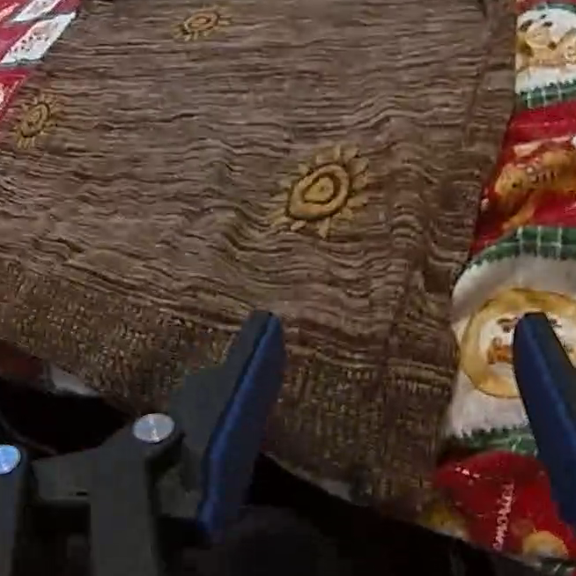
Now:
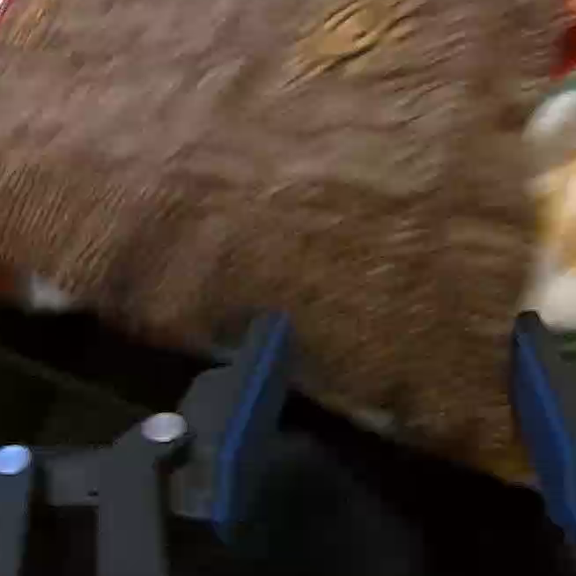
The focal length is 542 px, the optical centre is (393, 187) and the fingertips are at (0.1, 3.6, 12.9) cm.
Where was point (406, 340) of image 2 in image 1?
[359, 436]
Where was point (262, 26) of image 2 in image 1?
[248, 178]
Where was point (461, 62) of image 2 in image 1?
[403, 242]
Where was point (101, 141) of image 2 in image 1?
[114, 266]
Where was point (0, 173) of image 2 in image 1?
[21, 279]
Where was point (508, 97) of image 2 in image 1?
[436, 267]
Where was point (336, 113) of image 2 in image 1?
[307, 266]
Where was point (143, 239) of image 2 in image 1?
[160, 355]
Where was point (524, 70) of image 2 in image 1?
[450, 245]
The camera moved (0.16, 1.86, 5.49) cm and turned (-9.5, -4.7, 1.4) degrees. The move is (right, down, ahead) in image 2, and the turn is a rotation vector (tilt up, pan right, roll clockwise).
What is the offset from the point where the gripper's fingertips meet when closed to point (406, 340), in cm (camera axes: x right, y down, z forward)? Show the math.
Match in image 1: (359, 436)
Lens distortion: too large to triangulate
Depth by eye: about 11.8 cm
Right of the camera = (x - centre x) * depth / focal length = (406 - 393) * 11.8 / 542 = 0.3 cm
Down from the camera = (y - centre y) * depth / focal length = (340 - 187) * 11.8 / 542 = 3.3 cm
Offset = (right, down, depth) - fingertips = (0.3, 3.3, 11.8) - (0.1, 3.6, 12.9) = (0.2, -0.3, -1.1) cm
Between the fingers? yes
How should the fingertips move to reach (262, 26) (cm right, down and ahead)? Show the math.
Match in image 1: (248, 178)
Lens distortion: too large to triangulate
Depth by eye: about 20.6 cm
Right of the camera: about -5.2 cm
Down from the camera: about -6.4 cm
Offset = (right, down, depth) - fingertips = (-5.2, -6.4, 20.6) - (0.1, 3.6, 12.9) = (-5.3, -10.0, 7.7) cm
Between the fingers? no
